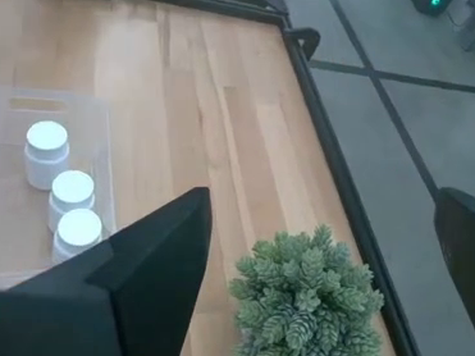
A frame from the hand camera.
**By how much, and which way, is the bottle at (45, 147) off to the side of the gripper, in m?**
left 0.238 metres

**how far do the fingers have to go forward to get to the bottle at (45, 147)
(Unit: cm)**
27.7 centimetres

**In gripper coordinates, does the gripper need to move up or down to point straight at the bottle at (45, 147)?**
down

